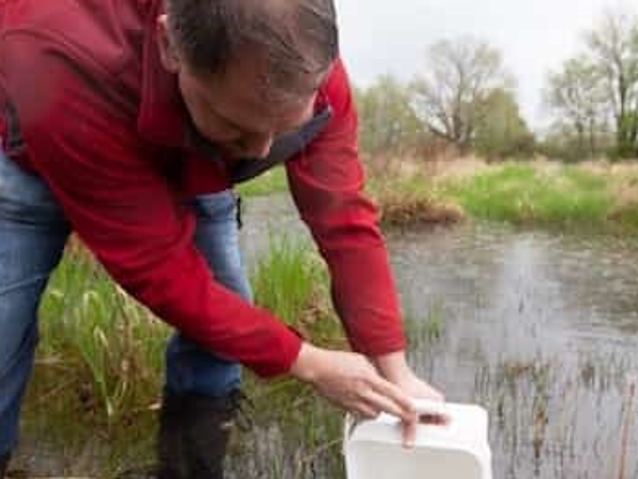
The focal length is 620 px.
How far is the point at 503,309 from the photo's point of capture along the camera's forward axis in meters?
4.24

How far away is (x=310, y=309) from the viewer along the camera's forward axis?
11.3 ft

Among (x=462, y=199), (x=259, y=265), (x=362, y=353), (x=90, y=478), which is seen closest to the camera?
(x=362, y=353)

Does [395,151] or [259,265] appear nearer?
[259,265]

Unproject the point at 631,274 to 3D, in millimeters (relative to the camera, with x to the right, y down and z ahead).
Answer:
(2944, 329, 5520)

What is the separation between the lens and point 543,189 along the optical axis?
11.5 metres

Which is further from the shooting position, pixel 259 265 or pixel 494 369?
pixel 259 265

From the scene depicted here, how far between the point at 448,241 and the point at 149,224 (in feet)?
21.8

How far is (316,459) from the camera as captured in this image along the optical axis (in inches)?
81.6

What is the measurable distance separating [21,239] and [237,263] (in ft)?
1.99

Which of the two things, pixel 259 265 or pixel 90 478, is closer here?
pixel 90 478

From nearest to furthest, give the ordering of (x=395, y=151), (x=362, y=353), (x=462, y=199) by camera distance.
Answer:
(x=362, y=353) < (x=395, y=151) < (x=462, y=199)

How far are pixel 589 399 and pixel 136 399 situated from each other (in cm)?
185

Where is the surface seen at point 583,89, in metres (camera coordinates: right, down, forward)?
(12.00, -6.83, 26.92)

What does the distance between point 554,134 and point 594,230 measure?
20272 mm

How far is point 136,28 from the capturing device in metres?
1.14

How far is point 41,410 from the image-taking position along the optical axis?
8.37ft

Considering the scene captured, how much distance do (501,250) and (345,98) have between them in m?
5.98

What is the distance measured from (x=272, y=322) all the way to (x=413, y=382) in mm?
475

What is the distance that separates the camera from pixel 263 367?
1358 mm

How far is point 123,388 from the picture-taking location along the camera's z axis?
241cm

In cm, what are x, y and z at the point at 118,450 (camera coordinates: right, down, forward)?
(-66, 71, 221)

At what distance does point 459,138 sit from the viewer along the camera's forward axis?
28.7 m
